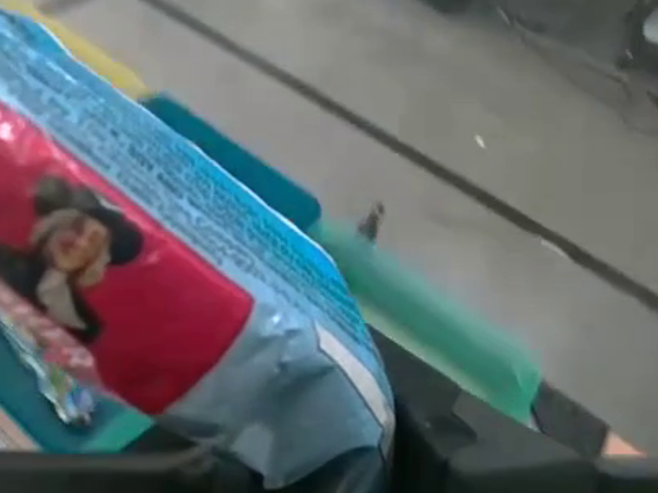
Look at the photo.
What's the camera depth reading for the red bar at (98, 268)? Reply in plain English. The red bar at (98, 268) sits about 0.06 m away.
What's the camera depth reading for point (480, 335)? Reply in plain English. Point (480, 335) sits about 0.41 m away.
What's the camera depth reading for point (361, 431)? Reply in plain English. Point (361, 431) sits about 0.07 m away.
What's the camera depth reading for point (149, 57)? Reply in plain English. Point (149, 57) sits about 1.96 m away.
What's the camera depth reading for point (580, 33)? Reply in plain English. Point (580, 33) sits about 2.85 m away.
What's the camera depth reading for point (505, 35)? Reply in plain English. Point (505, 35) sits about 2.68 m away.
